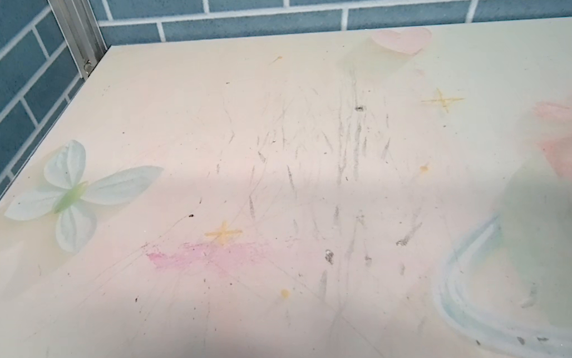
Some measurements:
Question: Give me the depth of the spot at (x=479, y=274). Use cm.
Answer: Maybe 21.7 centimeters.

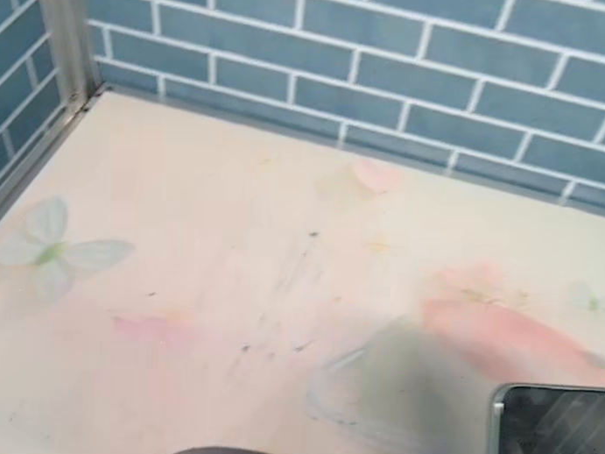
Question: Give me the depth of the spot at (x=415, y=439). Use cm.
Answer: Maybe 42.5 centimeters.

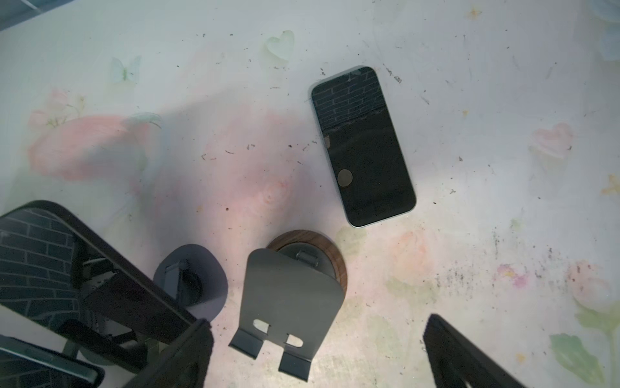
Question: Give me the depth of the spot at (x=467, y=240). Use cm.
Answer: Maybe 21.6 centimeters.

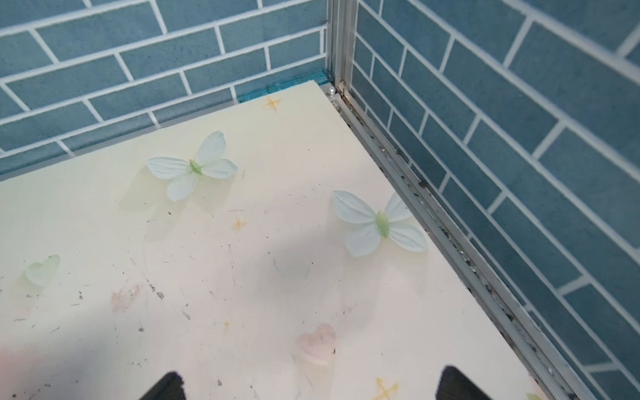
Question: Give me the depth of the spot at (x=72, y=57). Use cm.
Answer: Maybe 33.1 centimeters.

